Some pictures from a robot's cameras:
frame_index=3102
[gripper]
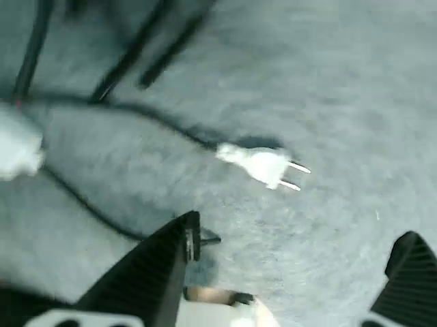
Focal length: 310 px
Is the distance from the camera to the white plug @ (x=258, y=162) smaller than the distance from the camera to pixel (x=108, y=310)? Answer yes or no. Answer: no
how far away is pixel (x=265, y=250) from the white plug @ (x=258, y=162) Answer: approximately 7.1 centimetres
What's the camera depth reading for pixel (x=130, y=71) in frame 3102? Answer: approximately 16.8 centimetres
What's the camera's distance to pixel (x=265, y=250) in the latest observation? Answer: approximately 21.4 centimetres
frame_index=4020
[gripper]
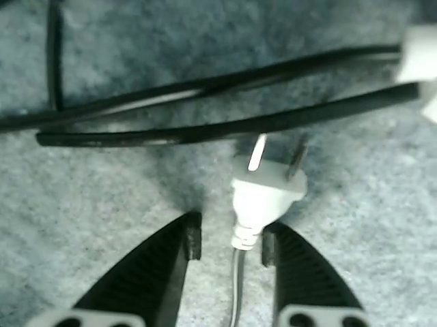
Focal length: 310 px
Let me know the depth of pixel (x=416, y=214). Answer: approximately 10.2 centimetres
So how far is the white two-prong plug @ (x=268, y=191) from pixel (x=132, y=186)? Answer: approximately 4.9 centimetres
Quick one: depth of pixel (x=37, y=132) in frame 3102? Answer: approximately 18.1 centimetres
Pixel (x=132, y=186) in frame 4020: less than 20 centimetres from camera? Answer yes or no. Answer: yes
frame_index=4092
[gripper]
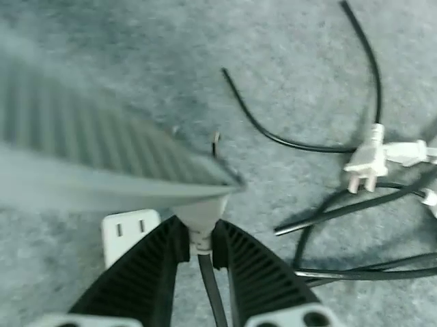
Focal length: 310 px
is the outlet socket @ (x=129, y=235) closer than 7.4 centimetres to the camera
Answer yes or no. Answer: no
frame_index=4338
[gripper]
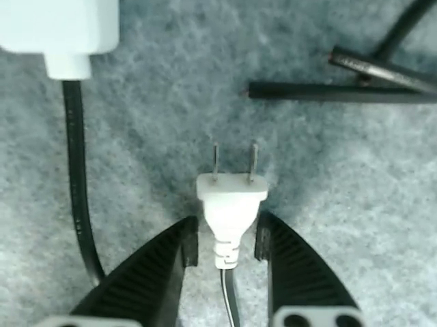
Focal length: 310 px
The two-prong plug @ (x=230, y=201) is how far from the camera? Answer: approximately 11.5 centimetres
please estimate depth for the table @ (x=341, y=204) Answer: approximately 12.1 centimetres
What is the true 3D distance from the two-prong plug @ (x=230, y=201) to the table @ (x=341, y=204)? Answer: approximately 4.4 centimetres
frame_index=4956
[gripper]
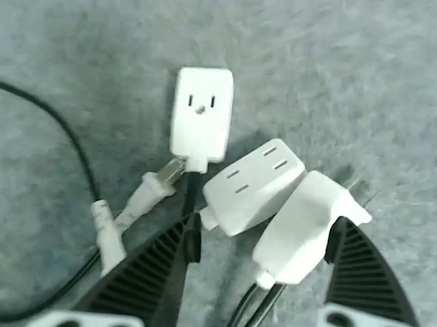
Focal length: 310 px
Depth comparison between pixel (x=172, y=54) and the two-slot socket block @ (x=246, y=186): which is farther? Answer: pixel (x=172, y=54)
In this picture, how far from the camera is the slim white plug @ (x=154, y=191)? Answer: approximately 15.9 centimetres
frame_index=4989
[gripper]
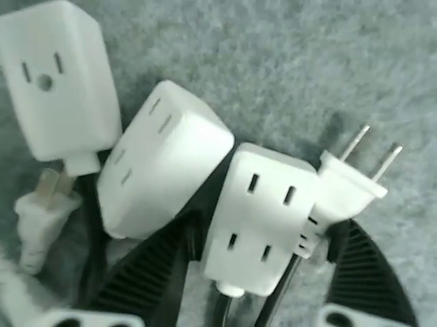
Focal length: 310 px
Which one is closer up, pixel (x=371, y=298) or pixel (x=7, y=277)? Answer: pixel (x=371, y=298)
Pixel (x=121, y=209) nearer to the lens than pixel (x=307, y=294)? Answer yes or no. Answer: yes
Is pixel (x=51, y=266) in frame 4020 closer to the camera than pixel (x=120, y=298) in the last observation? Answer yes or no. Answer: no
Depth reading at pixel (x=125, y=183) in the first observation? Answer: approximately 19.3 centimetres
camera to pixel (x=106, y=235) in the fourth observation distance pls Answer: approximately 13.1 centimetres
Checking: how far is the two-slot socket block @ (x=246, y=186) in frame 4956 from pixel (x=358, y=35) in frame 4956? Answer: approximately 11.8 centimetres
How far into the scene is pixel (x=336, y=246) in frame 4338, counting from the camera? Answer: approximately 13.0 centimetres
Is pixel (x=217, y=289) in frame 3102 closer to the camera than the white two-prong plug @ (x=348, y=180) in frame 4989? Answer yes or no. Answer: no
